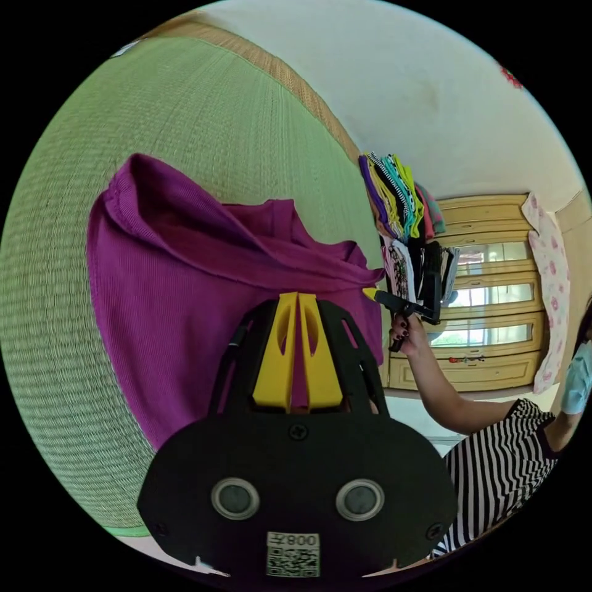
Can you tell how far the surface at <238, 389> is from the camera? 6.4 cm
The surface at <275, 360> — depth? 7.7 cm
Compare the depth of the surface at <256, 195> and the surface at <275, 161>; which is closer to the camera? The surface at <256, 195>
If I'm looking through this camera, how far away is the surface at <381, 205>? 72.4 cm
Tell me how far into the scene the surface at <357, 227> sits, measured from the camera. 52.0 cm
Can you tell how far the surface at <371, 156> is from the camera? 67.9 cm
